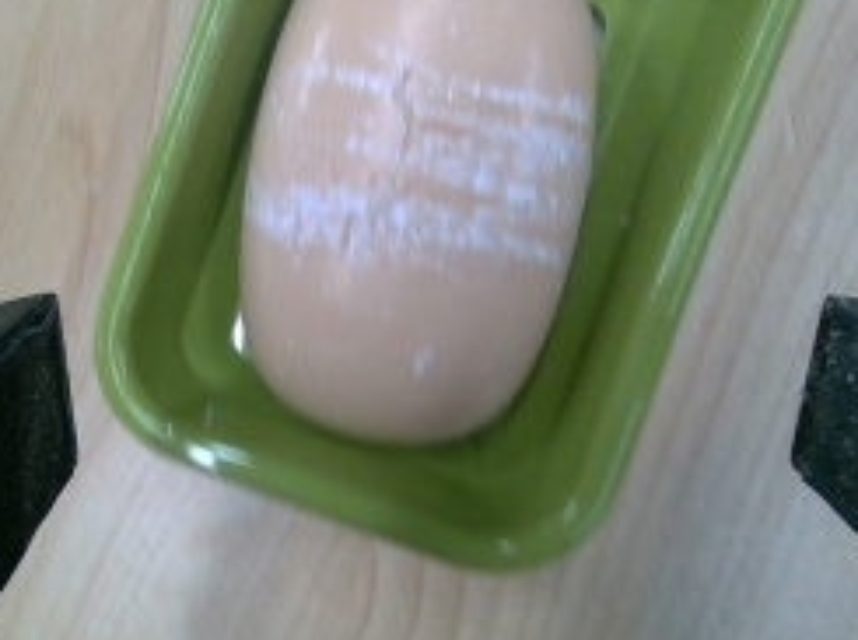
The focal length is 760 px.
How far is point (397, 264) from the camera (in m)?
0.122
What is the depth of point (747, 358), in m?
0.154
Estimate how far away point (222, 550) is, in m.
0.166
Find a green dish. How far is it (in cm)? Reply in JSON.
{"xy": [173, 326], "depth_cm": 14.3}
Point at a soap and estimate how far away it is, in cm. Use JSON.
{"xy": [418, 190], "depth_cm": 12.1}
